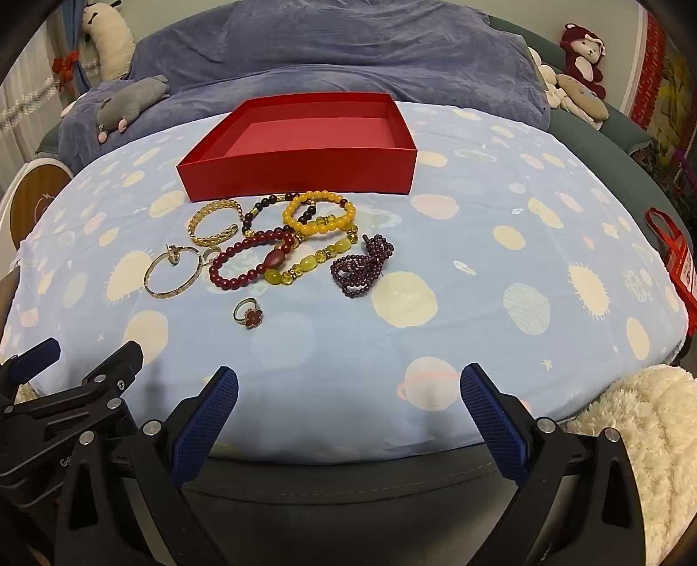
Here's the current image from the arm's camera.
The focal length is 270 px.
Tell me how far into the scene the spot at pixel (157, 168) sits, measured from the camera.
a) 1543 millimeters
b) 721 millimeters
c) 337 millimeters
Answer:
c
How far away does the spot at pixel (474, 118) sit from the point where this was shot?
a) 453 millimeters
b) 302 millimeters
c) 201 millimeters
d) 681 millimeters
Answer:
a
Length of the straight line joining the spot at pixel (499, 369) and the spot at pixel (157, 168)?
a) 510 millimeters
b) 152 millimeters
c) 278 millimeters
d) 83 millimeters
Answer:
a
